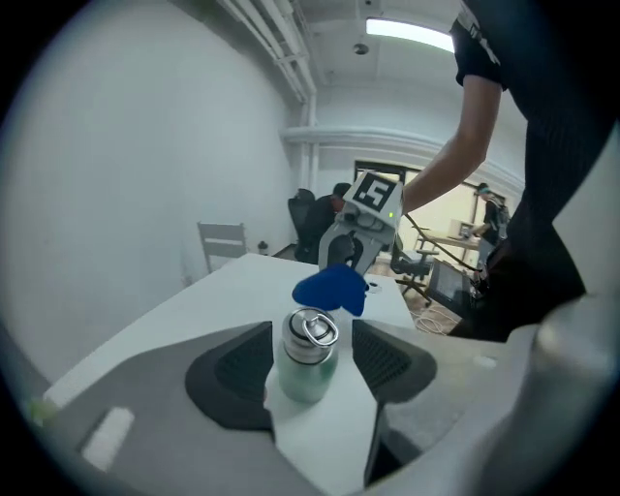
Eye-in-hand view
Of the surface at (x=383, y=248) and the surface at (x=381, y=145), the one farther from the camera is the surface at (x=381, y=145).
Of the surface at (x=362, y=263) and the surface at (x=301, y=120), the one farther from the camera is the surface at (x=301, y=120).
Of the surface at (x=397, y=141) and the surface at (x=409, y=165), the one farther from the camera is the surface at (x=409, y=165).
